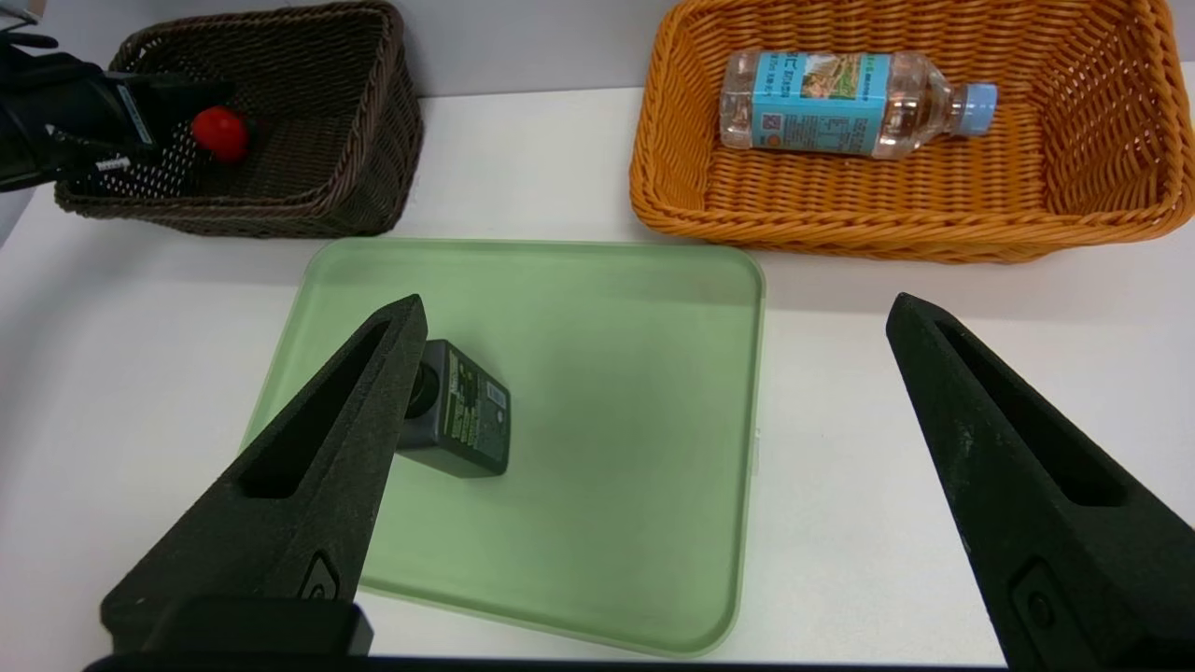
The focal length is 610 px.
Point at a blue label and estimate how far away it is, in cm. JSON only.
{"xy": [819, 96], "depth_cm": 39.7}
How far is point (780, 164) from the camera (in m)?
0.451
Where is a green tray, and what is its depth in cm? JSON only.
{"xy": [583, 547], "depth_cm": 38.7}
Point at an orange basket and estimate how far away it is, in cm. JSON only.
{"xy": [1072, 180], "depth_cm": 37.7}
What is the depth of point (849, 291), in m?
0.414
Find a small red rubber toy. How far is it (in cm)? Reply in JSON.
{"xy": [217, 127], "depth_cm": 56.7}
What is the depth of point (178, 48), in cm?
54.6
